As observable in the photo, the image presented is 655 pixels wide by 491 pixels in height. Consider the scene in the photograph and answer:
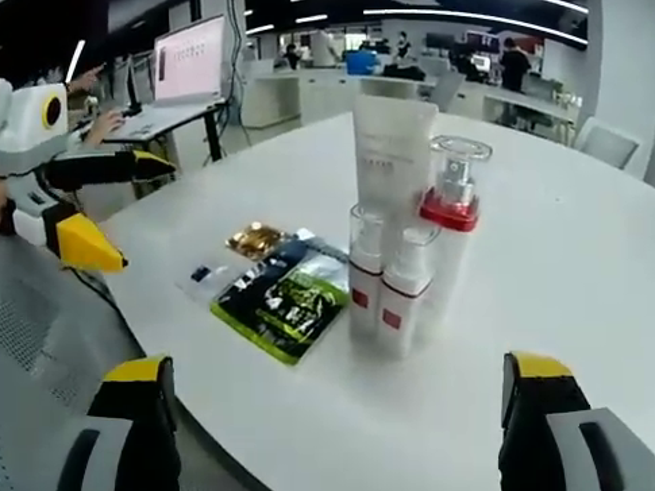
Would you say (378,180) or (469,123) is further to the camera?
(469,123)

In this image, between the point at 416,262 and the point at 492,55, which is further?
the point at 492,55

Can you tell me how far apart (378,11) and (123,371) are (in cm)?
535.0

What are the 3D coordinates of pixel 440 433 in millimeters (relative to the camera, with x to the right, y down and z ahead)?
(81, 139, 164)

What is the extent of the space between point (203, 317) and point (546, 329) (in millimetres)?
350

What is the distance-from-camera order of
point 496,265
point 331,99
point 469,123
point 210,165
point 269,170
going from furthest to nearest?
point 331,99 > point 469,123 > point 210,165 > point 269,170 > point 496,265

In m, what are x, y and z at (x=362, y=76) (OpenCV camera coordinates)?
(0.317, -1.576, 2.317)

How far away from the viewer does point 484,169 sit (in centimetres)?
54.0

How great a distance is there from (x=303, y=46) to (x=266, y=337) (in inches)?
200.68

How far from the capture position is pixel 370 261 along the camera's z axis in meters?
0.189

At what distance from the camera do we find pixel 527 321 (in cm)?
23.1

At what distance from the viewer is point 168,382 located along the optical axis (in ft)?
0.284

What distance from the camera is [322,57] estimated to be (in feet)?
12.205

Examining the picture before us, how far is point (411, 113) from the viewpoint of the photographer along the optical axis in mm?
156

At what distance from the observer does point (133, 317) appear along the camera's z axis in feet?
0.861

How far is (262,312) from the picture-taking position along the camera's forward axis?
0.269 meters

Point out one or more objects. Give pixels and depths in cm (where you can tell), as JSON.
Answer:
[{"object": "bottles", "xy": [408, 246], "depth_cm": 16.1}, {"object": "red cap", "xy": [450, 209], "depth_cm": 16.3}, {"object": "big white desk", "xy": [611, 301]}, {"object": "tall white tube", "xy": [392, 159], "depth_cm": 17.8}]

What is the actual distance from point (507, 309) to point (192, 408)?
30.9cm
